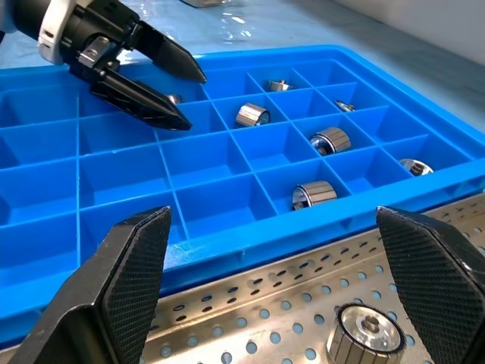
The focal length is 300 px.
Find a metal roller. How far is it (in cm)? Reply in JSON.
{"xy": [308, 195], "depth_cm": 19.6}
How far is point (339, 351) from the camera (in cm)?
15.1
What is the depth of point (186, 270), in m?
0.138
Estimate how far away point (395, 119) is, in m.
0.275
